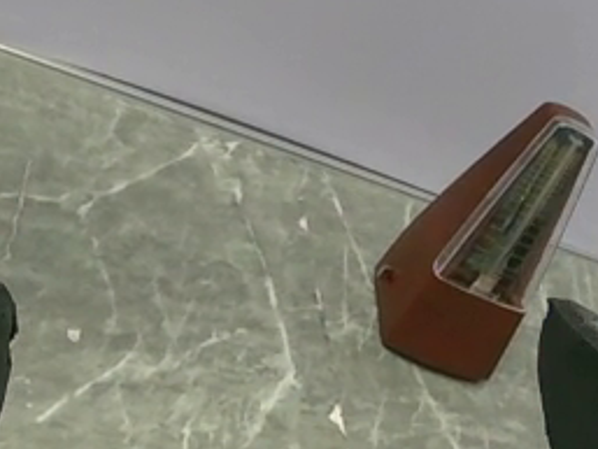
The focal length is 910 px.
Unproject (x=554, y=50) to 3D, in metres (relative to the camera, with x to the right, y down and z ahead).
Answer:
(0.230, -0.157, 0.813)

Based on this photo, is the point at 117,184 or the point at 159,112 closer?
the point at 117,184

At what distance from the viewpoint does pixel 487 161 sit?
0.656 m

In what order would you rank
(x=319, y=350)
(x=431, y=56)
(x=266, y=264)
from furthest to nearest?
(x=431, y=56) > (x=266, y=264) > (x=319, y=350)

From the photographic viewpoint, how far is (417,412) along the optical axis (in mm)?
636

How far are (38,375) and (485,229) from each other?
0.315 meters

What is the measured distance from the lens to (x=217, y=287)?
2.087 ft

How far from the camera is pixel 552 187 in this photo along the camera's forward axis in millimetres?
625

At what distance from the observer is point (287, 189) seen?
77.3 centimetres

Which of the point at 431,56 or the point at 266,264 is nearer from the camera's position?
the point at 266,264

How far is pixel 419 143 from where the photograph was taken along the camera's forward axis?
868mm

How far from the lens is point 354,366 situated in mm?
641

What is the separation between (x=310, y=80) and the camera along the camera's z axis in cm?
81.5

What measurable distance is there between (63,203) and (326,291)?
0.669 ft

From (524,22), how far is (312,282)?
12.10 inches

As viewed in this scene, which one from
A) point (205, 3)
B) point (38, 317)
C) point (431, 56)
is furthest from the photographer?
point (431, 56)

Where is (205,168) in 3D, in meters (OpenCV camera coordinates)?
(-0.075, -0.045, 0.737)

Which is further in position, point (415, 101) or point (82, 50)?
point (415, 101)

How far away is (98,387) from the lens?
20.51 inches

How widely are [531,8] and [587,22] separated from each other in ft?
0.179

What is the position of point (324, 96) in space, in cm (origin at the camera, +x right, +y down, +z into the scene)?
(2.3, -11.7, 82.7)

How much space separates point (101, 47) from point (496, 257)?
1.240 feet

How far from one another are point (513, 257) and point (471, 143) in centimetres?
24.5
